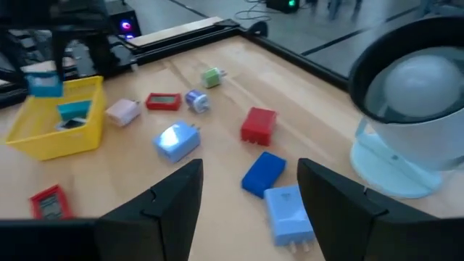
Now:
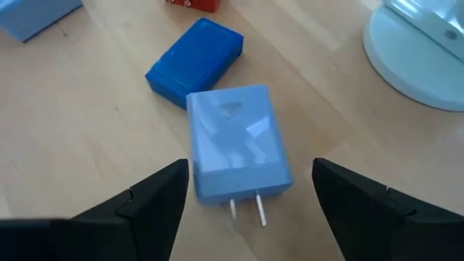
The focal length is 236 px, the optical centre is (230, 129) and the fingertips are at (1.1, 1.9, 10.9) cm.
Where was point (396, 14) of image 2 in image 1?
[366, 146]
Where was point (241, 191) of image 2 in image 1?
[294, 232]
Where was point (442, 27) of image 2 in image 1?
[390, 154]
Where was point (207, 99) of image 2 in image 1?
[274, 192]
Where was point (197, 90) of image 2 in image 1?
[268, 187]
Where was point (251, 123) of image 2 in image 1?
[295, 203]
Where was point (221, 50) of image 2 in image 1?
[276, 168]
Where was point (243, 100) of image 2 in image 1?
[290, 192]
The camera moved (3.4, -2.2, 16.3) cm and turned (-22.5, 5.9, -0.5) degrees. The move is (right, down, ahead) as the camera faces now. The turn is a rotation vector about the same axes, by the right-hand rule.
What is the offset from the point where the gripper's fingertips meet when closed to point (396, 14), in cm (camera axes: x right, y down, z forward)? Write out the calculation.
Match in image 1: (366, 146)
Lens distortion: small
With the camera's turn undone = (366, 146) rotated by (22.5, -5.9, 0.5) degrees = (341, 53)
Shift in x = 341 - 396 = -55 px
Pixels from centre = 341 - 230 = 111 px
Depth = (focal length * move right - pixels from centre * move ahead) / shift = (236 * 3.4 - 111 * 16.3) / (-55) = (802.4 - 1809.3) / (-55) = -1006.9 / (-55) = 18.3 cm
Right of the camera ~ 13.0 cm
Down from the camera ~ -9.1 cm
Offset = (right, down, depth) - fingertips = (13.0, -9.1, 18.3) - (1.1, 1.9, 10.9) = (11.9, -11.0, 7.4) cm
Between the fingers? no
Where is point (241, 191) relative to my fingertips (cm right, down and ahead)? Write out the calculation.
Match in image 1: (294, 232)
Lens distortion: small
With the camera's turn undone = (294, 232) rotated by (22.5, -5.9, 0.5) degrees = (264, 133)
Shift in y = 133 - 191 = -58 px
Pixels from centre = 133 - 129 = 4 px
Depth = (focal length * move down - pixels from centre * move ahead) / shift = (236 * (-2.2) - 4 * 16.3) / (-58) = (-519.2 - 65.2) / (-58) = -584.4 / (-58) = 10.1 cm
Right of the camera = (x - centre x) * depth / focal length = (241 - 230) * 10.1 / 236 = 0.5 cm
Down from the camera = (y - centre y) * depth / focal length = (191 - 129) * 10.1 / 236 = 2.7 cm
Offset = (right, down, depth) - fingertips = (0.5, 2.7, 10.1) - (1.1, 1.9, 10.9) = (-0.6, 0.8, -0.8) cm
Between the fingers? yes
